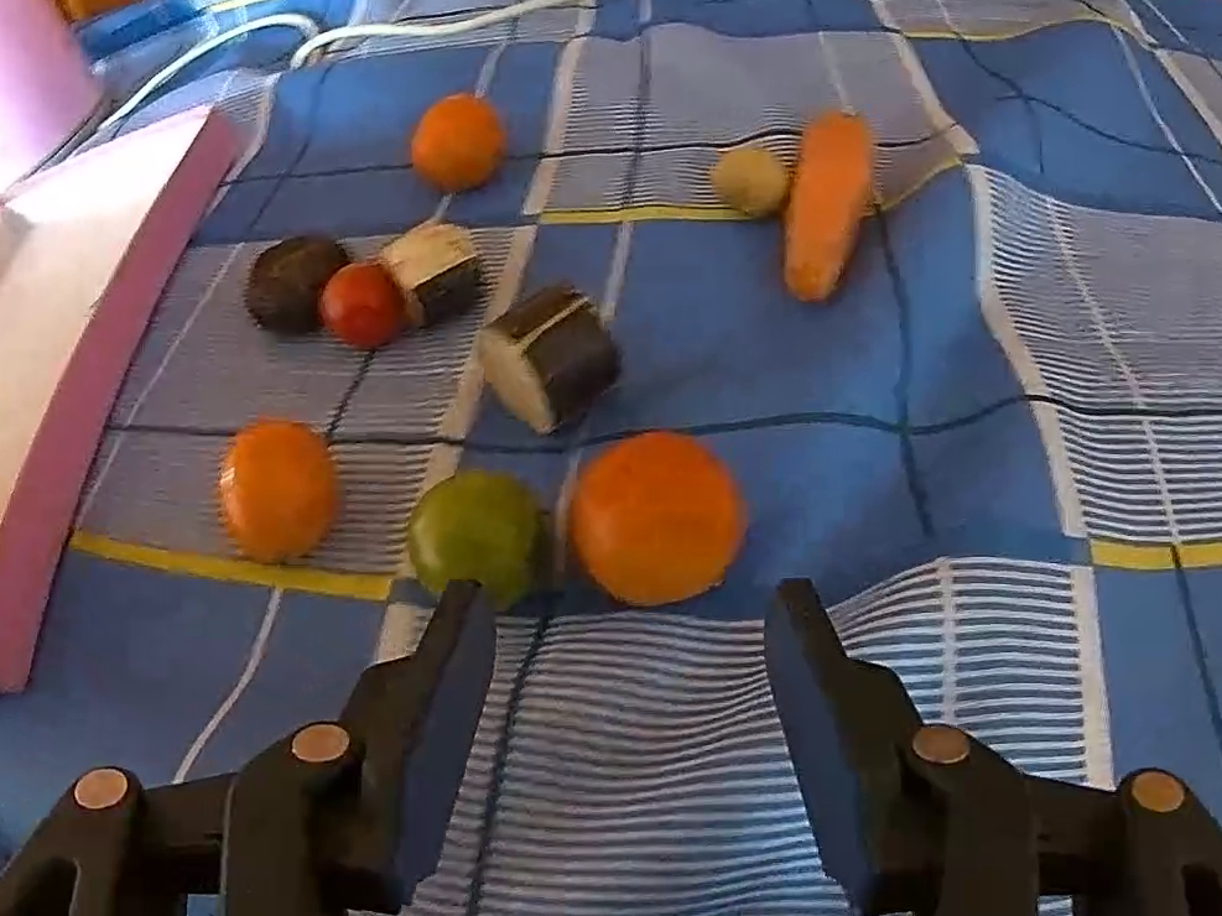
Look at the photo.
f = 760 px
At a constant speed, which of the carrot or the bigger orange seen at (654, 515) would the camera reach sooner if heading straight for it?
A: the carrot
B: the bigger orange
Answer:
B
If sunlight bounced off a mirror at the carrot and landed on the green fruit seen at (474, 526), which way in the frame would the reflected light travel, left or right?
A: right
B: left
Answer:
B
If a detector's box for the carrot landed squarely on the green fruit seen at (474, 526), is the box displaced to the right or left of where it belongs?
A: left
B: right
Answer:
A
